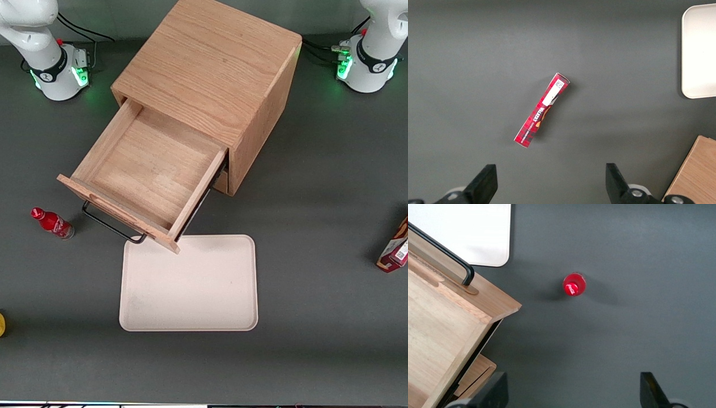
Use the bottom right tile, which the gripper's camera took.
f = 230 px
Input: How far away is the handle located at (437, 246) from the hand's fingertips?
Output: 33.5 cm
